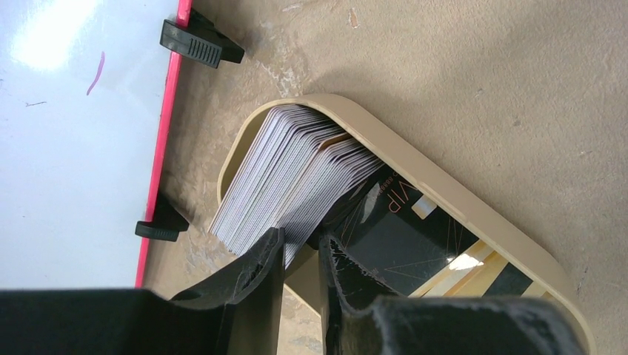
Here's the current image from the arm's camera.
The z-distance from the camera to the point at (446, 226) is 15.6 centimeters.
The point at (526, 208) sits 15.4 centimeters from the camera.
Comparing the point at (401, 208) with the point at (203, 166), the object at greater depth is the point at (203, 166).
